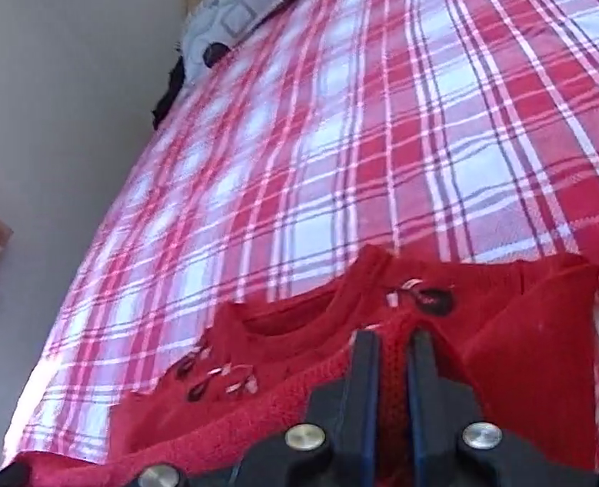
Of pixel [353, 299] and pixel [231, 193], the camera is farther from pixel [231, 193].
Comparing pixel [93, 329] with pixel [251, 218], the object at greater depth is pixel [93, 329].
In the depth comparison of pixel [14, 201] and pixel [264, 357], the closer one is pixel [264, 357].
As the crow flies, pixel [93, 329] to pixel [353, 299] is 494 mm.
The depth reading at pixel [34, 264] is 1547 mm.
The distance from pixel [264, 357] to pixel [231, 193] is 290 mm.
